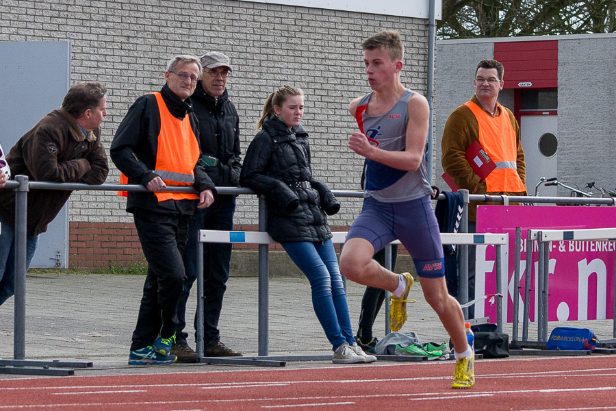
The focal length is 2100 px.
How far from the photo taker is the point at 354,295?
27672 millimetres

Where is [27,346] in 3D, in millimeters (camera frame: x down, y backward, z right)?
(1117, -16719, -2226)

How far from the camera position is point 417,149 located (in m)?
12.2

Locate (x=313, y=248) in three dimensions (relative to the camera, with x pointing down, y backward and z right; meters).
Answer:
(0.32, -15.29, 0.04)

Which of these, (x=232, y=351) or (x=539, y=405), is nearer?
(x=539, y=405)

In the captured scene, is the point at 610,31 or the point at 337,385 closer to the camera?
the point at 337,385

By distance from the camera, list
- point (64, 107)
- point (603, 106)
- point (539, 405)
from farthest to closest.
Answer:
point (603, 106) > point (64, 107) > point (539, 405)

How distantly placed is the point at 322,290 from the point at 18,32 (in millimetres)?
16206

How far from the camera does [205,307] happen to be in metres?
16.0

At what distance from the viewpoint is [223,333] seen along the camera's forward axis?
752 inches

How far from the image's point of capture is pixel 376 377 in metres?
13.5

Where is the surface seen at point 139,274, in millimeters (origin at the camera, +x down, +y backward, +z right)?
(1027, -31422, -2519)

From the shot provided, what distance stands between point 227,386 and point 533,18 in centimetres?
4792

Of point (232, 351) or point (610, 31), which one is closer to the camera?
point (232, 351)

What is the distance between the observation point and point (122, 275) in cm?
3087

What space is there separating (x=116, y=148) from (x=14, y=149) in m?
0.72

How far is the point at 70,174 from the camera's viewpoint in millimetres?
14266

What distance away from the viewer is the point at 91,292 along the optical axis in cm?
2577

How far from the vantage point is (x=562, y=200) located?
19437 mm

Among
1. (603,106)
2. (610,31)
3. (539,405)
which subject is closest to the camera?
(539,405)

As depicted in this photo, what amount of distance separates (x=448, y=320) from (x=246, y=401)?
1.89m

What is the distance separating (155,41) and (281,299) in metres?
7.39

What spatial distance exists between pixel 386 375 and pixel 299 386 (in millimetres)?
1604
